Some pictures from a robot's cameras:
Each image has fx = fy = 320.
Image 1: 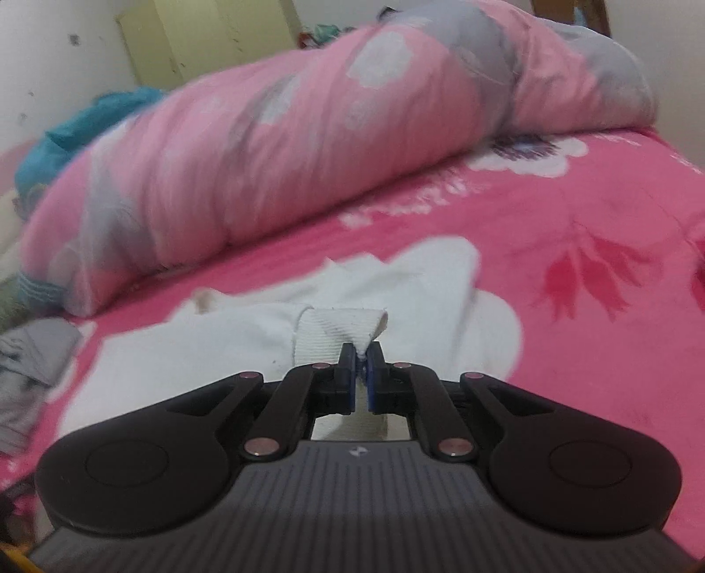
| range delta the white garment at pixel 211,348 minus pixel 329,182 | -6.2 inches |
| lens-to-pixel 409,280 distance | 11.1 inches |
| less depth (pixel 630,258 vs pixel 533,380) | Pixel 533,380 |
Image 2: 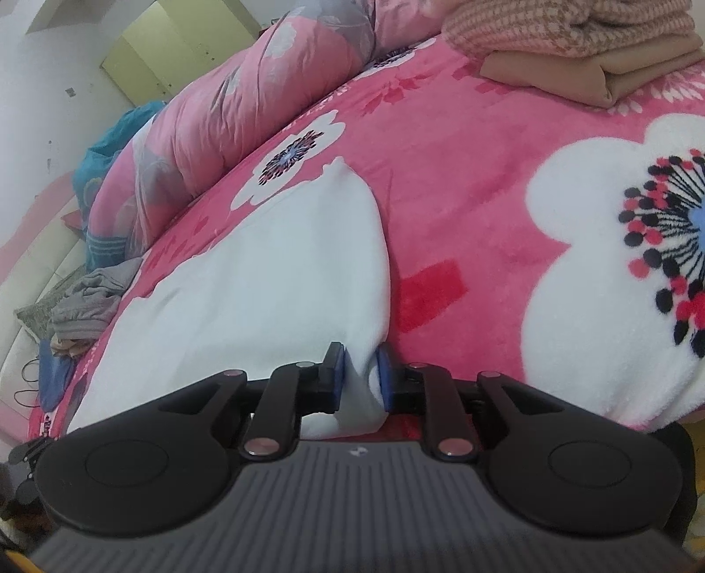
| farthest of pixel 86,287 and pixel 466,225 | Pixel 86,287 |
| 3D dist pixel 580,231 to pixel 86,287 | 39.3 inches |
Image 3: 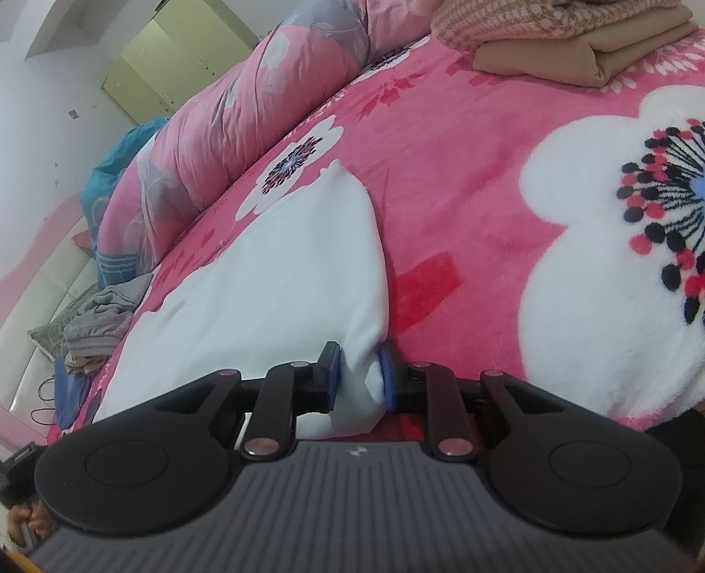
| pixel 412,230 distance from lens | 8.3 inches |
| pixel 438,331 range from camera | 5.7 inches |
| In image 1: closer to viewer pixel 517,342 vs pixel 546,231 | Pixel 517,342 |
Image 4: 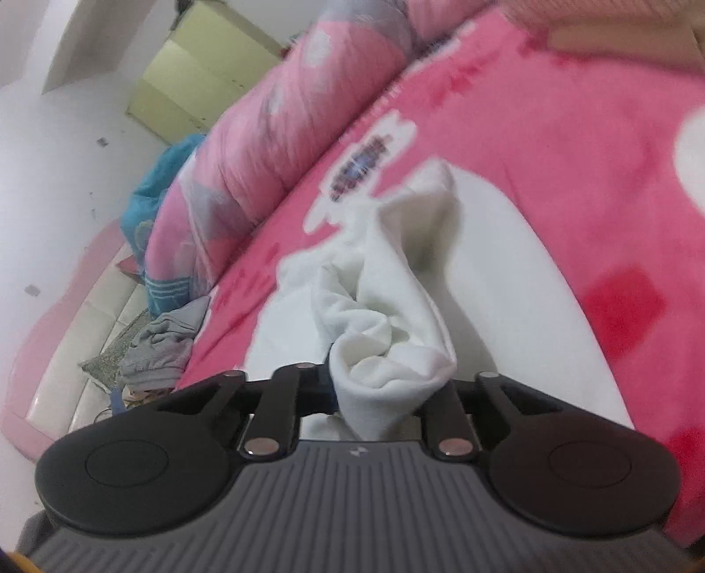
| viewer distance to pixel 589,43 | 8.3 inches |
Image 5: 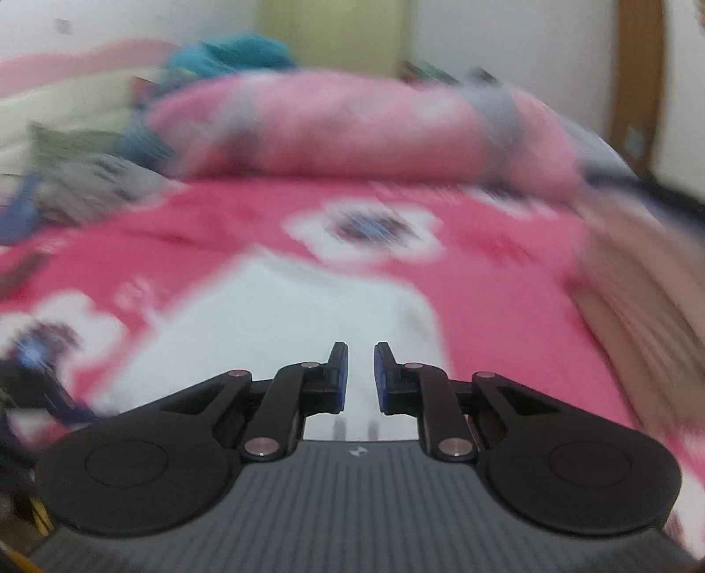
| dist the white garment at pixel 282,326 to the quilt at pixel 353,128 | 21.5 inches |
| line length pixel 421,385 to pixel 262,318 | 7.2 inches |
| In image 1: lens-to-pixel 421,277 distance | 11.0 inches |
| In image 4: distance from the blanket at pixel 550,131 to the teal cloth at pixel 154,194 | 45.9 inches |
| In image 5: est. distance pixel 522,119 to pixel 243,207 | 24.8 inches |
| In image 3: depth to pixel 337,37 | 25.2 inches |
